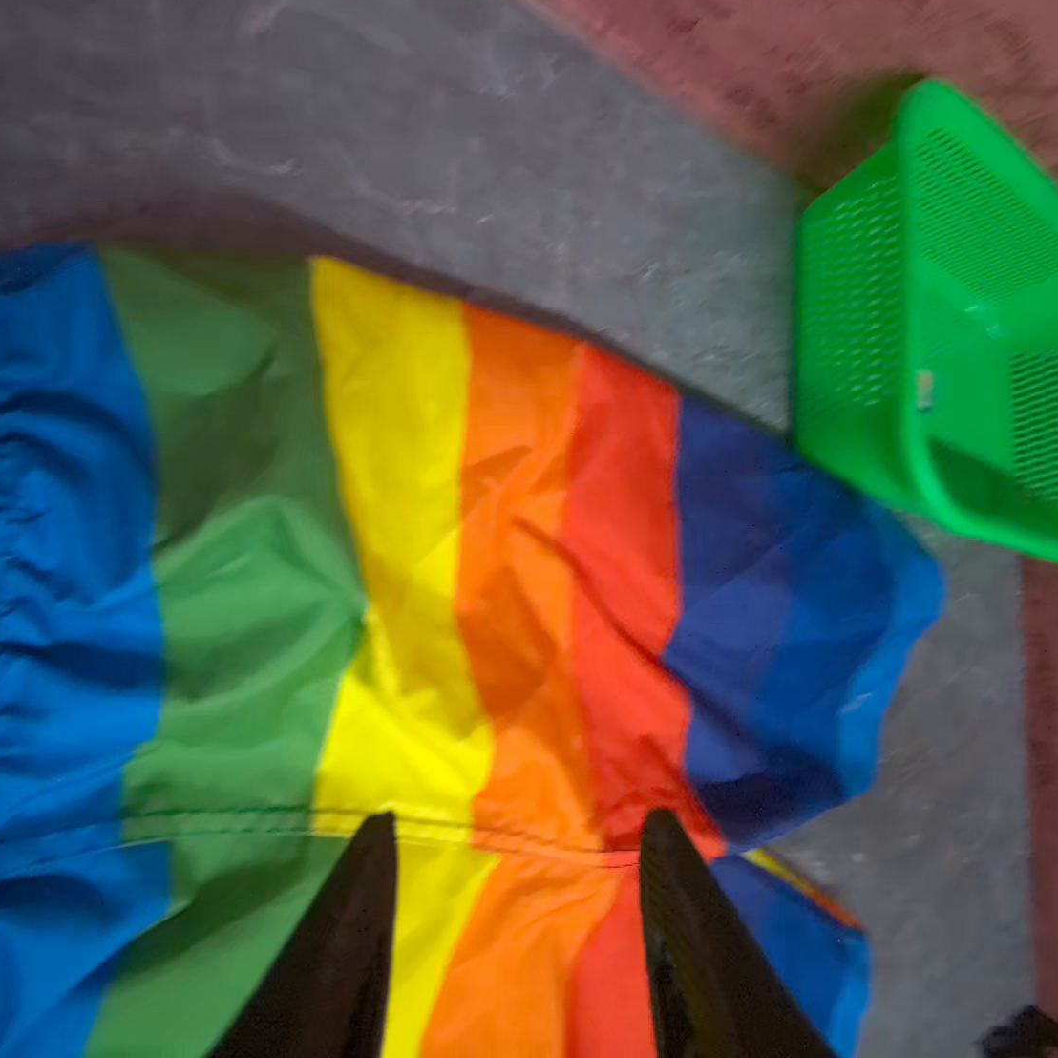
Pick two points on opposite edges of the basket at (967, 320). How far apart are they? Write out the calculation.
Actual span ≈ 26.3 cm
Edge pixels: (971, 536), (977, 108)
Apparent span = √((977 − 971)² + (536 − 108)²) = 428 px
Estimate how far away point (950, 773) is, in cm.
51.6
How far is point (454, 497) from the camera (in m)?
0.273
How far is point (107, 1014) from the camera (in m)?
0.192
